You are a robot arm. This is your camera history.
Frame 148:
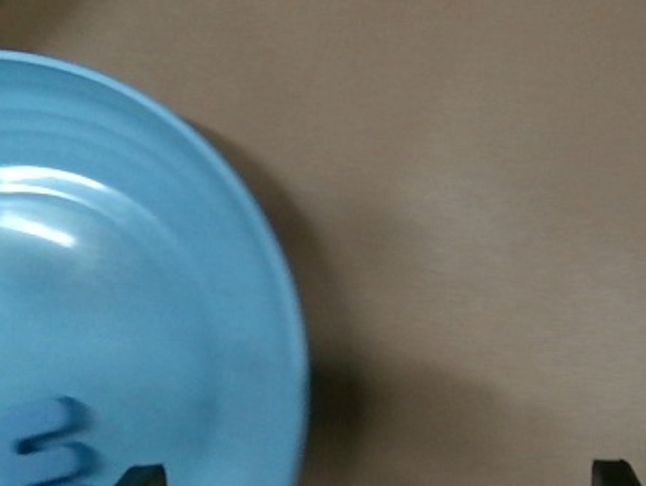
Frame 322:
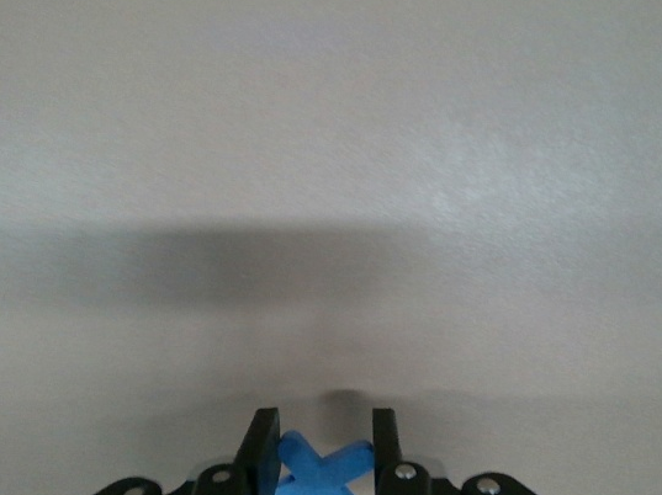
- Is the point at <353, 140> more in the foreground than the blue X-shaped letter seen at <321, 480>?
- No
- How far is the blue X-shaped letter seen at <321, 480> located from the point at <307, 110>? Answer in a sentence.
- In the real scene, the blue X-shaped letter seen at <321, 480> and the point at <307, 110> are separated by 0.124 metres, point to point.
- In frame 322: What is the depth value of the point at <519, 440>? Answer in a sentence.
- Looking through the camera, the point at <519, 440> is about 0.169 metres away.
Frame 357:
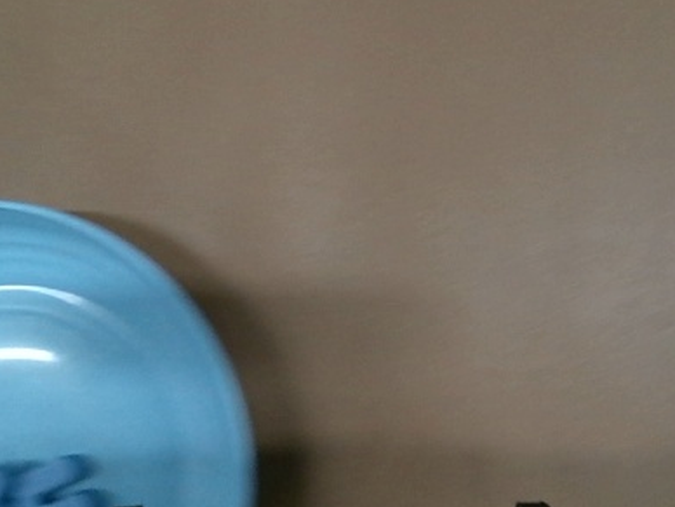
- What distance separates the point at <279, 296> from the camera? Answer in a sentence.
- In this image, the depth of the point at <279, 296> is roughly 0.259 metres.
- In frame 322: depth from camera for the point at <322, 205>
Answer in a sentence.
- In camera coordinates, the point at <322, 205> has a depth of 0.171 metres.
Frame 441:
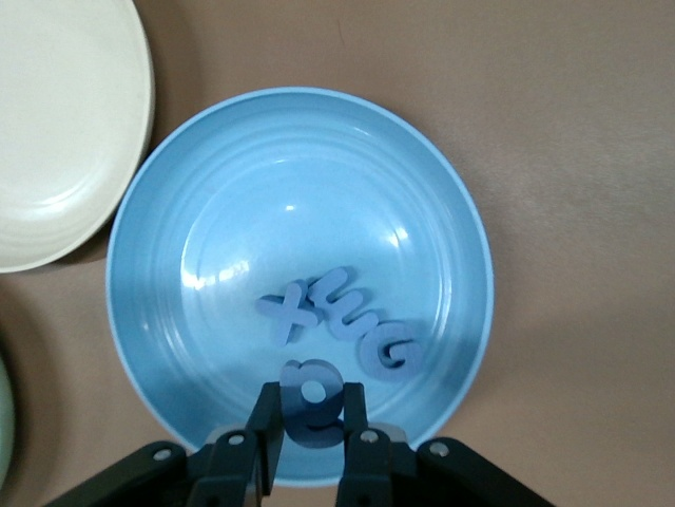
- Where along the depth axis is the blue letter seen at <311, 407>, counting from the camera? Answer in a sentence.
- Looking through the camera, the blue letter seen at <311, 407> is about 0.138 metres away.
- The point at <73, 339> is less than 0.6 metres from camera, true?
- Yes
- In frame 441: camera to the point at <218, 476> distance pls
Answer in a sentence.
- The distance from the camera to the point at <218, 476> is 0.094 metres.
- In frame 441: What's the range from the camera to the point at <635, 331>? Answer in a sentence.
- Relative to the camera, the point at <635, 331> sits at a depth of 0.202 metres.
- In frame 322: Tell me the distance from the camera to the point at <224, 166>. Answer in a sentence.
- In camera coordinates, the point at <224, 166> has a depth of 0.173 metres.
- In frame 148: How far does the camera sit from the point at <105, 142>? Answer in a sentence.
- The camera is separated from the point at <105, 142> by 0.233 metres.
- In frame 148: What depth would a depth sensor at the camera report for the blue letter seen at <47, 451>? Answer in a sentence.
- Measured from the camera, the blue letter seen at <47, 451> is 0.231 metres away.
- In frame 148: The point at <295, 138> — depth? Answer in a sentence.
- In camera coordinates, the point at <295, 138> has a depth of 0.238 metres.
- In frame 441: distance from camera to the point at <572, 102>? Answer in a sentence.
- The point at <572, 102> lies at roughly 0.203 metres from the camera.
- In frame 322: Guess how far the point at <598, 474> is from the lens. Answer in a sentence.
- The estimated depth of the point at <598, 474> from the camera is 0.168 metres.
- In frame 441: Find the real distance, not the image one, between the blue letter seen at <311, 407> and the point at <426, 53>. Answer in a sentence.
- Measured in 3D, the distance from the blue letter seen at <311, 407> to the point at <426, 53> is 0.183 metres.
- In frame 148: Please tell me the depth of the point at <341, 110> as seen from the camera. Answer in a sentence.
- The distance from the camera to the point at <341, 110> is 0.237 metres.
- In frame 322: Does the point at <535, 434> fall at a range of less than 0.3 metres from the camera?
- Yes
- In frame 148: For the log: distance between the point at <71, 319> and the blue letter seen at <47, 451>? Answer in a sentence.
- From the point at <71, 319> to the blue letter seen at <47, 451> it is 0.039 metres.
